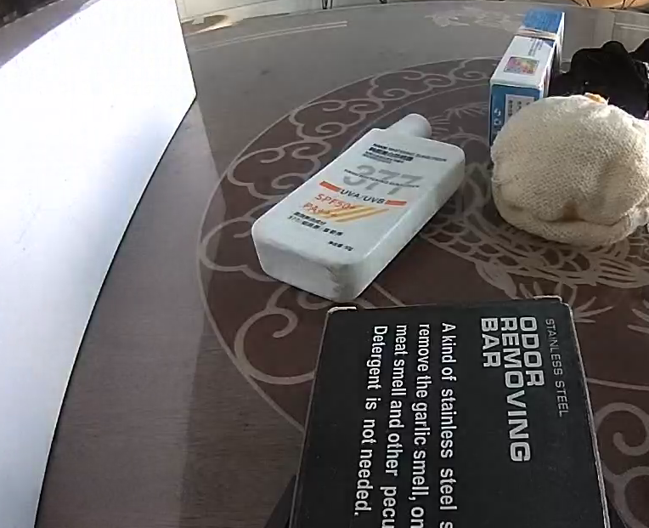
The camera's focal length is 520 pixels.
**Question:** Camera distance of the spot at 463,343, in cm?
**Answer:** 11.1

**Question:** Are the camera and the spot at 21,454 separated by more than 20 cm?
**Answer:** no

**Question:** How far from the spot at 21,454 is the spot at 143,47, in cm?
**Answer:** 22.1

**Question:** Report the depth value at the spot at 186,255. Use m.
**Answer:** 0.214

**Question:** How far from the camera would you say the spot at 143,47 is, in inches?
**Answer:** 10.6

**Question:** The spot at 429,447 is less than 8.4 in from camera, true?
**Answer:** yes

